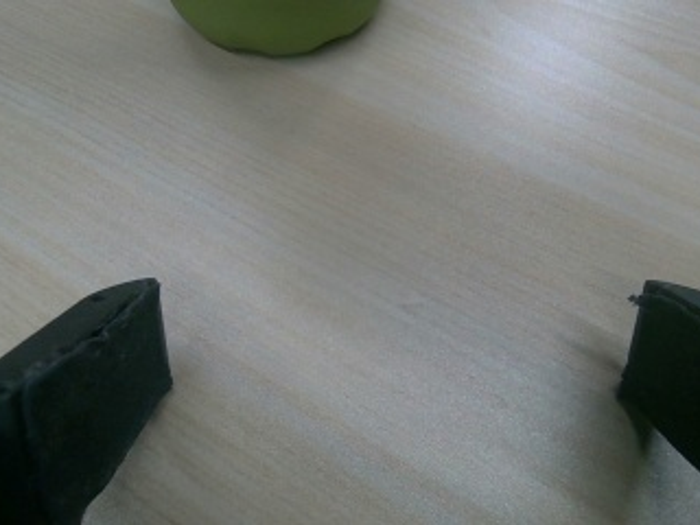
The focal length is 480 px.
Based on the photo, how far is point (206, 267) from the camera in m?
0.110

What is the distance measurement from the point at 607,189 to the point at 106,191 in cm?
12.7

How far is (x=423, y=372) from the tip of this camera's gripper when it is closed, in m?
0.020

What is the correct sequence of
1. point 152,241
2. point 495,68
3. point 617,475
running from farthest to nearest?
point 495,68 > point 152,241 > point 617,475

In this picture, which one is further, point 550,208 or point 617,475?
point 550,208

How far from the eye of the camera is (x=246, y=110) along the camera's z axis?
0.131m

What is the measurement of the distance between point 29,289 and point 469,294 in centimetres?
10.0

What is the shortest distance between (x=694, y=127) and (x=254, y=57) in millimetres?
126

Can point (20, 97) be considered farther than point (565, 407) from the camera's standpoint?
Yes

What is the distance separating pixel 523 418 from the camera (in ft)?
0.313

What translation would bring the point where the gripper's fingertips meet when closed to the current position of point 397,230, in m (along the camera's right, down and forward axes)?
(0.002, -0.016, 0.002)

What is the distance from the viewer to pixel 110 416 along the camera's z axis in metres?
0.069

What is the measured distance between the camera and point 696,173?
0.405 feet

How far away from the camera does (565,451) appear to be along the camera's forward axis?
9.3 cm

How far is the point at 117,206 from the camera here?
0.117 m

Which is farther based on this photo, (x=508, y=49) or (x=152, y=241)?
(x=508, y=49)

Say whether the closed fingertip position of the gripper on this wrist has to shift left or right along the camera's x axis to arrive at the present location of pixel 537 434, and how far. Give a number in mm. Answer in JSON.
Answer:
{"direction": "right", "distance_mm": 28}

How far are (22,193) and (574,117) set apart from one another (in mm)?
147

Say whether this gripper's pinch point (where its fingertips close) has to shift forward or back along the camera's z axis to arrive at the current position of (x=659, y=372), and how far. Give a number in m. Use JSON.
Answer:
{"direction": "back", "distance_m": 0.034}

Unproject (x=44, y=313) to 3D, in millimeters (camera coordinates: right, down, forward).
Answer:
(-67, 11, 104)

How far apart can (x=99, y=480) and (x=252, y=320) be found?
43mm

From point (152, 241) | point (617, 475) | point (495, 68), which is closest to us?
point (617, 475)

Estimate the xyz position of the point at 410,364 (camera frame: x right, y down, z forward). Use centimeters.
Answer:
(1.3, 2.2, 10.0)

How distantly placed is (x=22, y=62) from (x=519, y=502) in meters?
0.173

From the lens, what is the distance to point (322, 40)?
0.135 metres

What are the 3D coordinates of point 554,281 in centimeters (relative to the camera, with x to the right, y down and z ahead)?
(4.7, 0.4, 10.9)

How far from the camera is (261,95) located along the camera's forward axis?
0.134 meters
